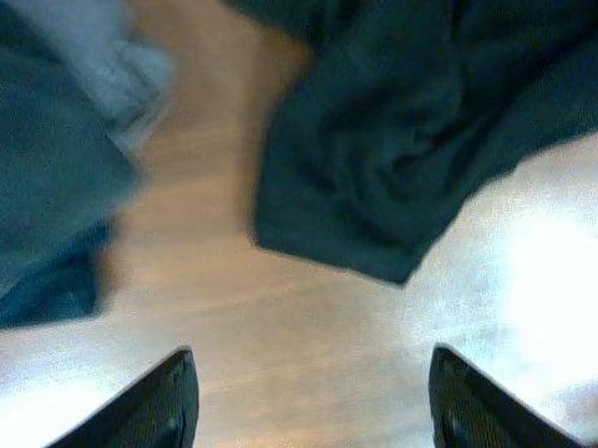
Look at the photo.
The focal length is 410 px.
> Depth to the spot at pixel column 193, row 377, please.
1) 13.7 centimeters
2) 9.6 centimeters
2
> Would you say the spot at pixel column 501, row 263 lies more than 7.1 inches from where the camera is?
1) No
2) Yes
2
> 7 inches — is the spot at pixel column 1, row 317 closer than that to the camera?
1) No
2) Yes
1
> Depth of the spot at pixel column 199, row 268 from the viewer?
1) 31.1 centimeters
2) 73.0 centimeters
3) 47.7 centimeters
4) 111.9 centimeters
1
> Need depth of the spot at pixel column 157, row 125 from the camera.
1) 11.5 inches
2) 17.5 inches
1
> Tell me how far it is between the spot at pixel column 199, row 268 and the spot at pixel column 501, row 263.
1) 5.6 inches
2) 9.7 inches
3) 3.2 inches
2
